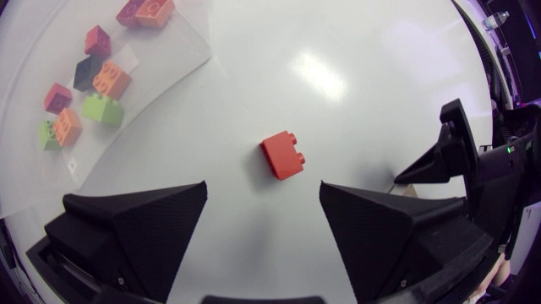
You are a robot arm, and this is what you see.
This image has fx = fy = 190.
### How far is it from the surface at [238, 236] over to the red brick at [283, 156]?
8.6cm or so.

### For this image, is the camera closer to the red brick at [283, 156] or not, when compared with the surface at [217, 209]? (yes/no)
Yes

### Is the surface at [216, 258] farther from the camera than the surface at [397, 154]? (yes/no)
No

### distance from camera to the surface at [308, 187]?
16.5cm or so.

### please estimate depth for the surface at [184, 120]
I'd say 16.0cm.

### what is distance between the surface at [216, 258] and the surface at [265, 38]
roughly 22.0cm

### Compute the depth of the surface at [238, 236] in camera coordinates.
15.5cm, roughly.

